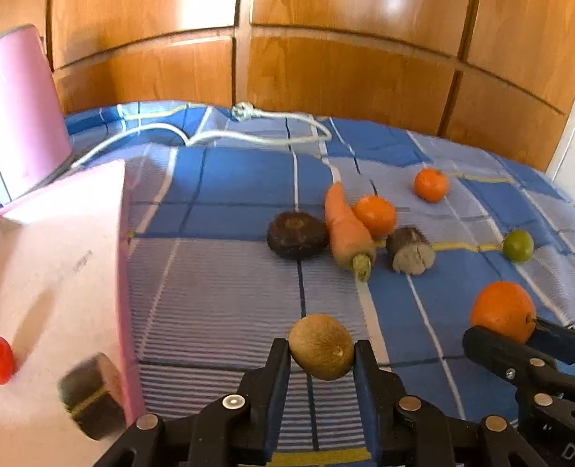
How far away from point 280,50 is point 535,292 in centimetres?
47.6

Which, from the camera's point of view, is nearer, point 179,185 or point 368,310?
point 368,310

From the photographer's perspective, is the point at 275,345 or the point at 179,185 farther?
the point at 179,185

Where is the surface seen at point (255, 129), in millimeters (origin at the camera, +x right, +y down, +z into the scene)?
(-47, -144, 379)

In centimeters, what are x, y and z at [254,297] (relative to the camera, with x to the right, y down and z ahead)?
(-2.1, 3.9, 17.6)

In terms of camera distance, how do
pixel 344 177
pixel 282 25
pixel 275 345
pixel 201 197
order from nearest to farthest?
pixel 275 345 < pixel 201 197 < pixel 344 177 < pixel 282 25

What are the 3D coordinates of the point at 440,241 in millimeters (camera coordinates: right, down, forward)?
(136, 5, 232)

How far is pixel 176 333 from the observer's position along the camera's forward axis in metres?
0.149

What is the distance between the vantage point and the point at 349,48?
401mm

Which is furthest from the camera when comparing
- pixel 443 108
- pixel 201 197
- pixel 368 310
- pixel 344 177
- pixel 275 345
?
pixel 443 108

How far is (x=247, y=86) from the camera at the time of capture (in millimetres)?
441

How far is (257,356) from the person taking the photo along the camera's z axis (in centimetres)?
14.1

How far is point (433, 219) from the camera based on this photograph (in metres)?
0.259

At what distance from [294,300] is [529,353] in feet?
0.443

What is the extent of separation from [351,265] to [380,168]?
0.189 meters

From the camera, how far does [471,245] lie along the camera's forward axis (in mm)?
231

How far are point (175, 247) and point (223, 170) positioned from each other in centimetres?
10.9

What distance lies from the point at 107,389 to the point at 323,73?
1.617 ft

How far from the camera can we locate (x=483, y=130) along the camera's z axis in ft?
1.579

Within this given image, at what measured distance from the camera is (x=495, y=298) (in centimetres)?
11.9

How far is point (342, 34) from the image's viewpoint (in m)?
0.387

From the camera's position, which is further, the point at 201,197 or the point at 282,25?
the point at 282,25

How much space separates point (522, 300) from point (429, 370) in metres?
0.066
